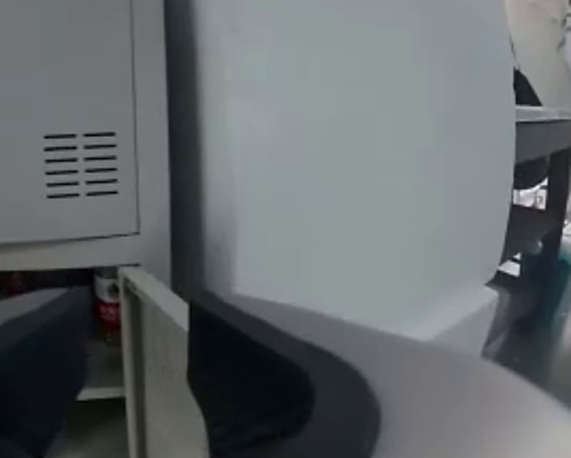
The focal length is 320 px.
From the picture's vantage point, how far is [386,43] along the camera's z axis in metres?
0.320

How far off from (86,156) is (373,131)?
0.282 m

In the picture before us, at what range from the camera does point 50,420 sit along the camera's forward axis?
0.242 ft

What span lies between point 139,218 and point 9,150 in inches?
5.41

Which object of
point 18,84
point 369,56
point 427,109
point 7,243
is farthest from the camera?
point 427,109

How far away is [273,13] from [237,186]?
0.494 ft

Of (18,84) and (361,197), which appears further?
(361,197)

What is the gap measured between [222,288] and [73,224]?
15.6cm

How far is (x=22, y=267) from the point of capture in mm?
237

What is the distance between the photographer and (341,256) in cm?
36.2

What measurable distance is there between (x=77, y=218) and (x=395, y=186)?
0.330 m

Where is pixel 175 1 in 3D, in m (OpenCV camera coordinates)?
(-0.098, -0.239, 0.273)

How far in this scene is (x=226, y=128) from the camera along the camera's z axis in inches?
10.14

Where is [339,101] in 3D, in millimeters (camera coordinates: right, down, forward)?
(56, -115, 303)

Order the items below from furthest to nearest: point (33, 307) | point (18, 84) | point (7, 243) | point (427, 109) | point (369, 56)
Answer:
point (427, 109)
point (369, 56)
point (7, 243)
point (18, 84)
point (33, 307)

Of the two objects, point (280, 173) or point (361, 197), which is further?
point (361, 197)

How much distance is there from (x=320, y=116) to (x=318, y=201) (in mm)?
78

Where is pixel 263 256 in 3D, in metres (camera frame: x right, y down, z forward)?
(-0.020, 0.025, 0.308)

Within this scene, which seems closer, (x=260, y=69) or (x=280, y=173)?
(x=260, y=69)

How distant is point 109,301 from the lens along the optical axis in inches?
17.27

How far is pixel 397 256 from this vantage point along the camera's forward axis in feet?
1.366

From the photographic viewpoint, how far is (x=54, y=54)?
193 mm

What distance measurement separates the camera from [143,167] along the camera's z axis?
27.2 cm
